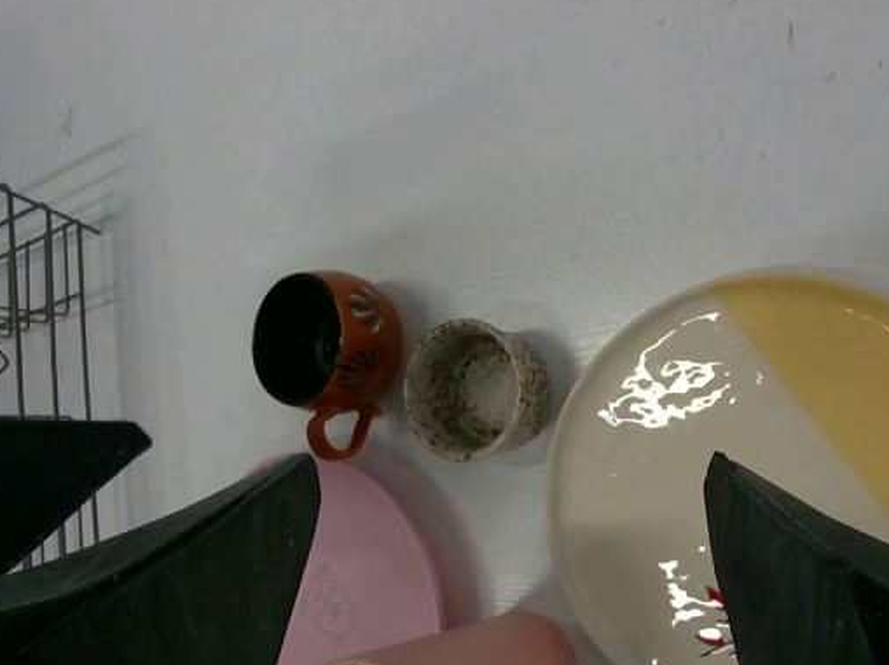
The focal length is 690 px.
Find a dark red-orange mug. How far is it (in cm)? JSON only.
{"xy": [315, 315], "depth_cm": 40.9}
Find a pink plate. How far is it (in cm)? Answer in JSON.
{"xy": [369, 594], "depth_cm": 41.4}
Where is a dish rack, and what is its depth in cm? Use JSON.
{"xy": [13, 271], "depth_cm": 62.1}
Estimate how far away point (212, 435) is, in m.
0.492
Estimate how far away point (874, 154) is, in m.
0.298
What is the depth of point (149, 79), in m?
0.545
